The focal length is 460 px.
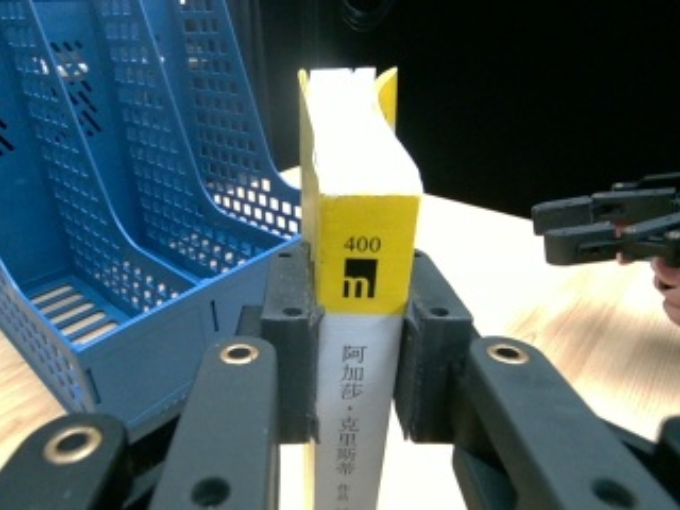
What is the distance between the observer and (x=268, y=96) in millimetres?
1568

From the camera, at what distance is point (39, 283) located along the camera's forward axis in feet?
1.41

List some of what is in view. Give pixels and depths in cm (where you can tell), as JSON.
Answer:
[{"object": "blue file rack", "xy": [115, 213]}, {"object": "book", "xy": [360, 232], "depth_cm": 7.7}]

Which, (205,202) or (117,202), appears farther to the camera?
(117,202)

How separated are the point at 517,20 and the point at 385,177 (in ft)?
4.52

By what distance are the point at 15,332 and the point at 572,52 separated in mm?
1301

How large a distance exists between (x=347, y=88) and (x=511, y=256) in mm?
433

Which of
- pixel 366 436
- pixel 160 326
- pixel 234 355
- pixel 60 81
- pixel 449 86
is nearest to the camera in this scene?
pixel 234 355

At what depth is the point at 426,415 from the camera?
0.08m

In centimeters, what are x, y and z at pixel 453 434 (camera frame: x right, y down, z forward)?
(1.9, 3.1, 8.2)

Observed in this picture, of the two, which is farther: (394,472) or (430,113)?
(430,113)

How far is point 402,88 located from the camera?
1.51 metres

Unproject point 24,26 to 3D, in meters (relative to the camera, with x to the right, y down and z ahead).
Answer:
(-0.230, -0.167, 0.315)

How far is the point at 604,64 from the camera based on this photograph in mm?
1143

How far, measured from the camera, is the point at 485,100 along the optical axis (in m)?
1.36

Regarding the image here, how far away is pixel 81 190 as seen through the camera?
35.7cm

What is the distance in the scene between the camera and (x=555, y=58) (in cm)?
120.5

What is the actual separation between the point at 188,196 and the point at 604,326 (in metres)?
0.38
